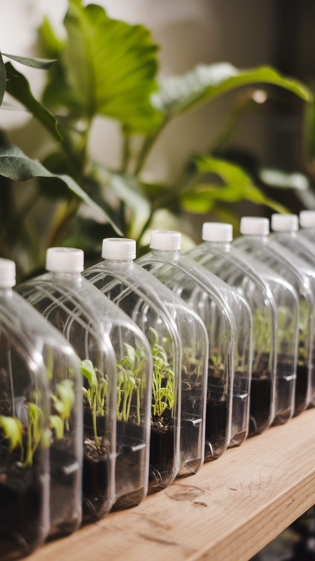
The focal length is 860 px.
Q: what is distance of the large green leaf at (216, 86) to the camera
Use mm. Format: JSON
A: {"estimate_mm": 1373}
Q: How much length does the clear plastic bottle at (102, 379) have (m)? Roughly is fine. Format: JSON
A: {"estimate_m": 0.26}
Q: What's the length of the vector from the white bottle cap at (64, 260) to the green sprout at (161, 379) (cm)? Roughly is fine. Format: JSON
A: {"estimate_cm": 18}
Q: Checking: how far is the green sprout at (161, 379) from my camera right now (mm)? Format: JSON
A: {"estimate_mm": 915}
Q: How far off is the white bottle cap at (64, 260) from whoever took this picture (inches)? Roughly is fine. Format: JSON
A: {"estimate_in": 33}
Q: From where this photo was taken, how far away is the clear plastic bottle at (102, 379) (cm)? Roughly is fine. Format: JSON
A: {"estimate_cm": 85}
